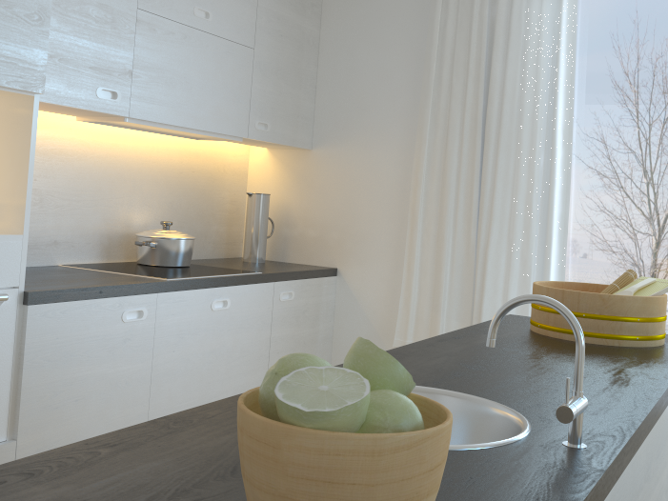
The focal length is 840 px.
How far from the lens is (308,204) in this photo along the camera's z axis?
14.5ft

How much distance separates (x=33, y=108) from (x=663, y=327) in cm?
194

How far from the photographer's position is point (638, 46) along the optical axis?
370cm

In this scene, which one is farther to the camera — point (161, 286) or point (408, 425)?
point (161, 286)

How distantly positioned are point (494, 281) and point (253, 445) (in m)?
3.16

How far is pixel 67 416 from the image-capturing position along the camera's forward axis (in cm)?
276

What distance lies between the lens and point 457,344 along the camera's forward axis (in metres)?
2.15

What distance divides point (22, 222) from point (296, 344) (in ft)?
5.74

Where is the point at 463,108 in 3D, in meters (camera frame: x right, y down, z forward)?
(0.61, -0.67, 3.93)

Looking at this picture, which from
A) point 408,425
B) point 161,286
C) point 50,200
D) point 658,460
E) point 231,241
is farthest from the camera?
point 231,241

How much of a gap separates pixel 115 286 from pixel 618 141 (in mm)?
2279

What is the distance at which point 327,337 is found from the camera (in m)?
4.30

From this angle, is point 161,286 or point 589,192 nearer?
point 161,286

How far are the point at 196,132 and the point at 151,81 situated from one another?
374mm

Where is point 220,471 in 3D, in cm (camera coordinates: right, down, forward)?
(-14, 27, 104)

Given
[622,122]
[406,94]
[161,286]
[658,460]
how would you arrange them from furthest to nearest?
[406,94] > [622,122] > [161,286] > [658,460]

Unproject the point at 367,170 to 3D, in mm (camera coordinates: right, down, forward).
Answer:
(169, -407, 4239)

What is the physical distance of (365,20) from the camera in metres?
4.23

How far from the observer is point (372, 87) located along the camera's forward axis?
13.8ft

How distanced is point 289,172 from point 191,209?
0.59m

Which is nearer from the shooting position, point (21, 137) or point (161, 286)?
point (21, 137)

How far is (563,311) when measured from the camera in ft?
4.18

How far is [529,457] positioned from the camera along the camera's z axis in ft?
3.93
